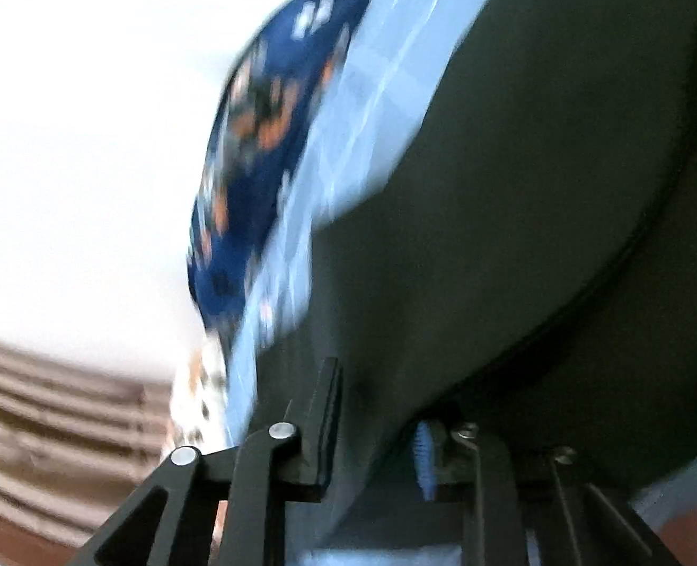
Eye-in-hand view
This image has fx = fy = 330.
The spot at pixel <162, 199> has a depth from the camera of 65.1 cm.
The spot at pixel <363, 175> lies at roughly 26.6 cm from the camera.
Judging by eye, the spot at pixel <145, 392> is 107.8 cm from the camera.
Of the spot at pixel <203, 62> and the spot at pixel <110, 228>, the camera is farther from the spot at pixel <110, 228>.
Straight-line distance, the spot at pixel <110, 228> to the spot at pixel <169, 359>: 59.0 cm.
